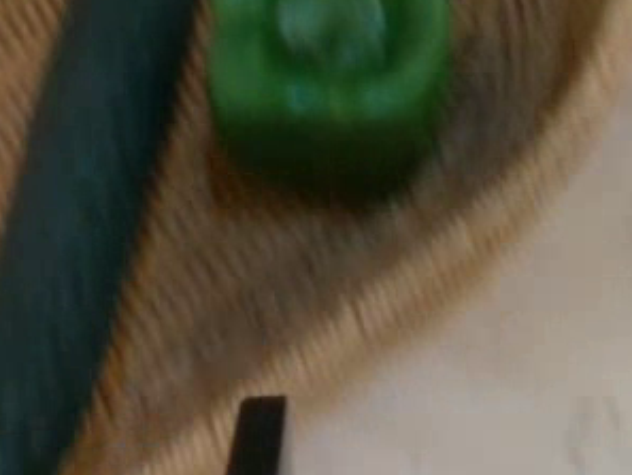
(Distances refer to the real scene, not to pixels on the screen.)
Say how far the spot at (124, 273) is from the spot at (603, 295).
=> 5.4 inches.
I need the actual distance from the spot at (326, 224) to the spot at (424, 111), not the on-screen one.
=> 2.7 inches.
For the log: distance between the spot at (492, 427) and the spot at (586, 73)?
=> 4.3 inches.
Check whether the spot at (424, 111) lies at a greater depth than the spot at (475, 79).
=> No.
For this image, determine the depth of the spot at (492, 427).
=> 14.5 inches.
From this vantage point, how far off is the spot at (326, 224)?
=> 15.3 inches.
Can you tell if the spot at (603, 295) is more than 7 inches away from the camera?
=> Yes.
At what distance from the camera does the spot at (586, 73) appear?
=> 12.4 inches.
